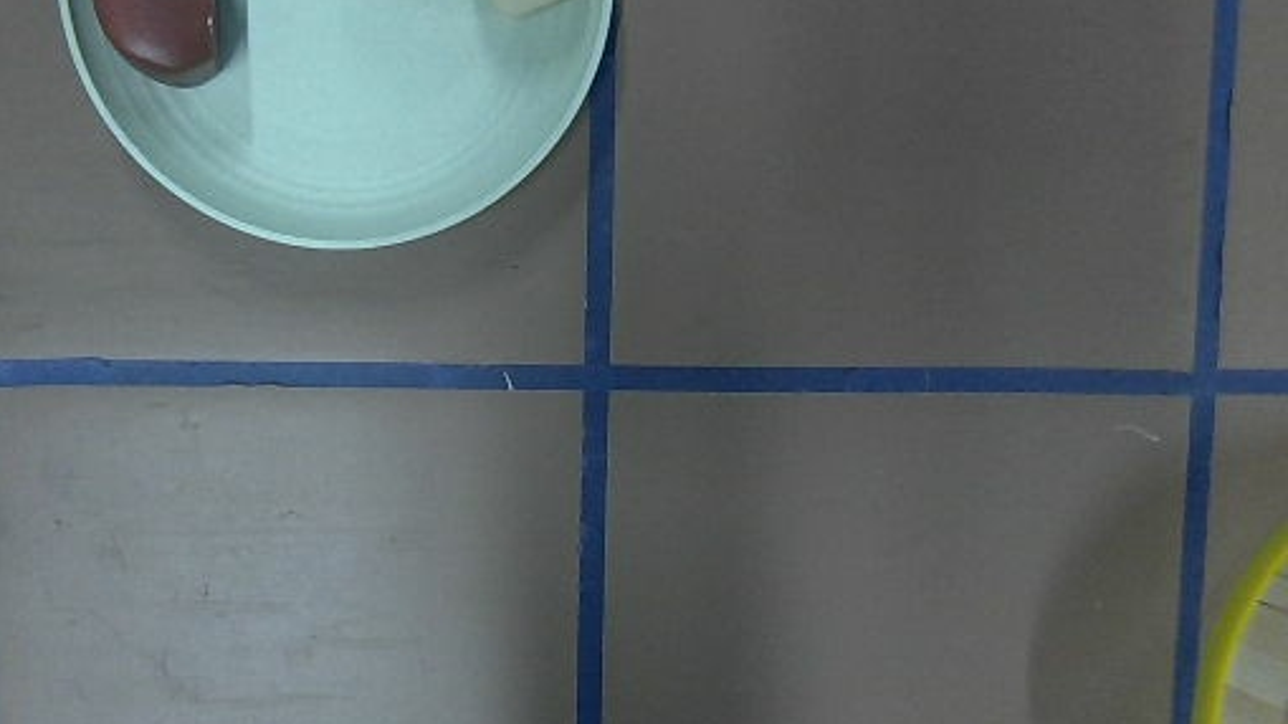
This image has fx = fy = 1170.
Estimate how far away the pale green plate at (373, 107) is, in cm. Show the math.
Real size ≈ 19.4 cm
Edges: (64, 26), (608, 26)
Apparent size = 608 − 64 = 544 px
Depth = focal length × real size / apparent size = 1170 × 19.4 / 544 = 41.7 cm
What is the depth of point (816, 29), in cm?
44.5
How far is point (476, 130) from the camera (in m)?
0.440
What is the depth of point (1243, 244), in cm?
45.6
